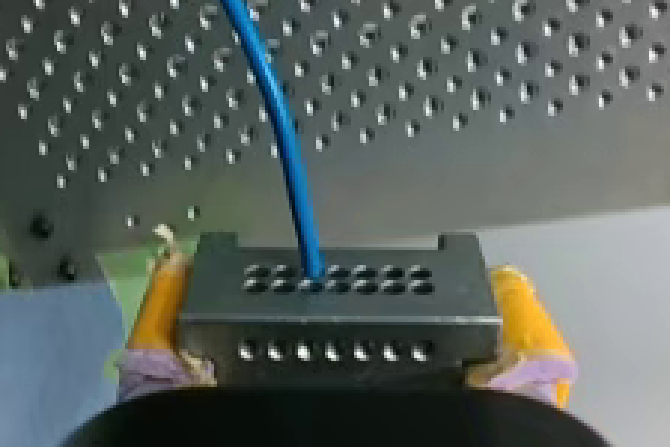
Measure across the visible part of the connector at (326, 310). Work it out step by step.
Physical span ≈ 4.4 cm
Opposite edges: (180, 309), (498, 312)
Span in the image = √((498 − 180)² + (312 − 309)²) = 318 px
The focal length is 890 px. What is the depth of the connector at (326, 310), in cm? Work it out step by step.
Depth = focal length × physical span ÷ span in the image = 890 × 4.4 ÷ 318 = 12.3 cm
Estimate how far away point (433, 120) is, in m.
0.38
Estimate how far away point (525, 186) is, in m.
0.41
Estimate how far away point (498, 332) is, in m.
0.12
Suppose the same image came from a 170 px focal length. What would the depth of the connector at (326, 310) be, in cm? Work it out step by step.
Depth = focal length × physical span ÷ span in the image = 170 × 4.4 ÷ 318 = 2.4 cm
